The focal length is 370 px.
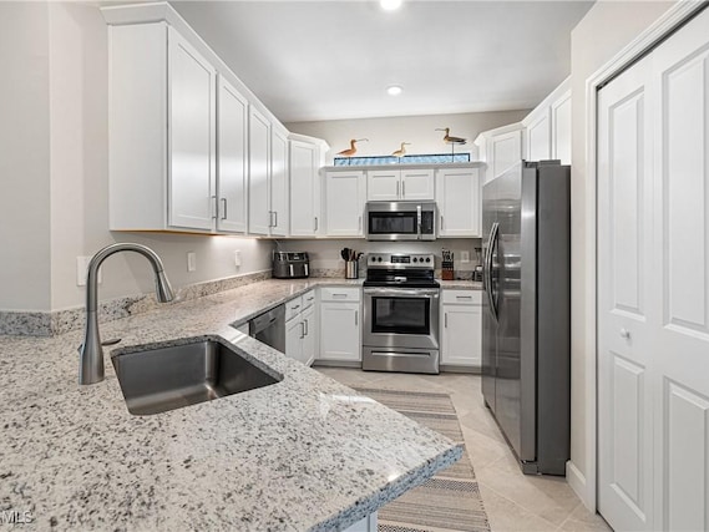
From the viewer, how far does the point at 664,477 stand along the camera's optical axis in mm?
1339

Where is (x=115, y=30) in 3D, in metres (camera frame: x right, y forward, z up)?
(-1.18, 1.78, 1.16)

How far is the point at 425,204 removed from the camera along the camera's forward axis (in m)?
3.90

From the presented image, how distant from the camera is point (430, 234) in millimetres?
3878

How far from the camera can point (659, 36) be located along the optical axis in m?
1.33

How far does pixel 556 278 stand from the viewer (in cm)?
198

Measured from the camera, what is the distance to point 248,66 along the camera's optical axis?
3028mm

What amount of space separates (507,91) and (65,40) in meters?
3.47

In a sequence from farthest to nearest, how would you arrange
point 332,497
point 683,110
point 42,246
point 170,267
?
point 170,267 → point 42,246 → point 683,110 → point 332,497

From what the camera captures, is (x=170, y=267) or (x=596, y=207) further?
(x=170, y=267)

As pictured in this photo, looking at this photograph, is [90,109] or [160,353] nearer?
[160,353]

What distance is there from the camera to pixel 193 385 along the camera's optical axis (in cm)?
145

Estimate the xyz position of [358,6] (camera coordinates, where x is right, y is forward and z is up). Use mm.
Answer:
(21, 2275, 1607)

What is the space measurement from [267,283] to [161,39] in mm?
2326

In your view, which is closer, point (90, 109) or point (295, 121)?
point (90, 109)

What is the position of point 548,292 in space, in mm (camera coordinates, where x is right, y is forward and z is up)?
(1036, 1987, -140)

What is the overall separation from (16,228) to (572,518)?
9.18 ft

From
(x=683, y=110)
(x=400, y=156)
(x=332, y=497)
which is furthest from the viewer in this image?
(x=400, y=156)

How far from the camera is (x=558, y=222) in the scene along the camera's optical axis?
1970mm

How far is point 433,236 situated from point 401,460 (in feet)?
11.1

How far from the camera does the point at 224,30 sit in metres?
2.51

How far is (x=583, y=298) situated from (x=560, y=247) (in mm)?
294

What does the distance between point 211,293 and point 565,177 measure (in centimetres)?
246
